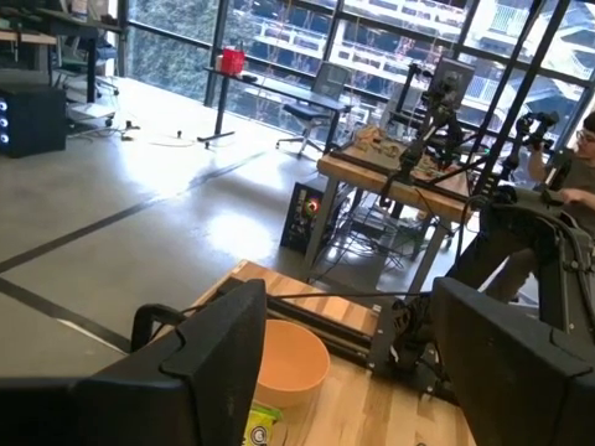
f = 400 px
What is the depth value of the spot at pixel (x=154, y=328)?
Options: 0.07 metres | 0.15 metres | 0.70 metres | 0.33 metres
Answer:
0.70 metres
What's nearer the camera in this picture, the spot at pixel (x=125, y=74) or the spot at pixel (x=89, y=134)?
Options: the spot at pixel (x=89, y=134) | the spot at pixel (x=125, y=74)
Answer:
the spot at pixel (x=89, y=134)
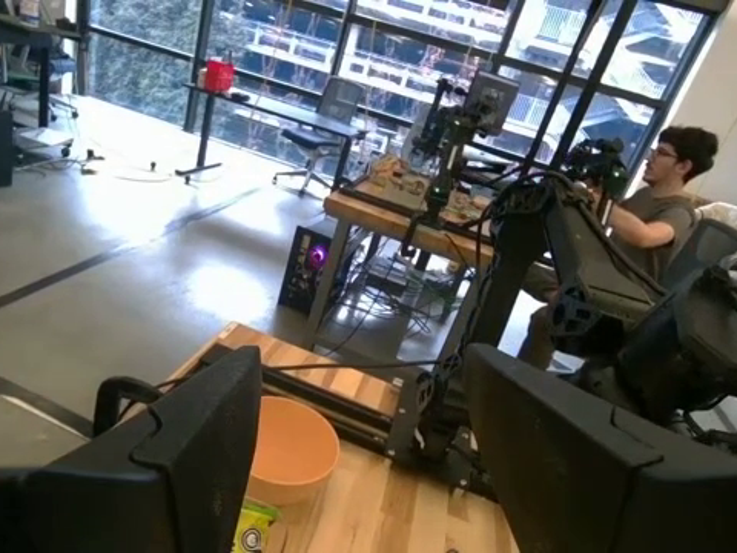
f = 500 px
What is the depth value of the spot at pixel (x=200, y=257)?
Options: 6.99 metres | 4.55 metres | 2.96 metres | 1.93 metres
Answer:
2.96 metres
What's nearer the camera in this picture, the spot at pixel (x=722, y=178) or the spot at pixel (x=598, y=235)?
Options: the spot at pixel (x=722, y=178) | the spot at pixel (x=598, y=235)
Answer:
the spot at pixel (x=598, y=235)
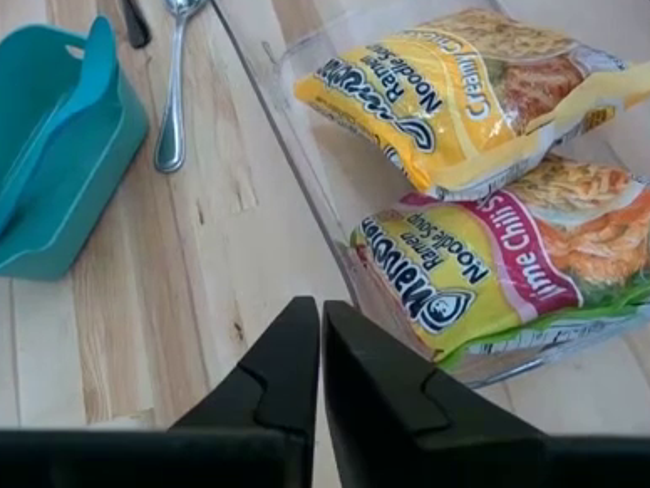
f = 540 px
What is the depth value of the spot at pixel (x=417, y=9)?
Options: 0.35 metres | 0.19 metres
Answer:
0.35 metres
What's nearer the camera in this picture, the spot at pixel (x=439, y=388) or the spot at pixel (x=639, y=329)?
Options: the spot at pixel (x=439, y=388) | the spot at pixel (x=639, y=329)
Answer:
the spot at pixel (x=439, y=388)
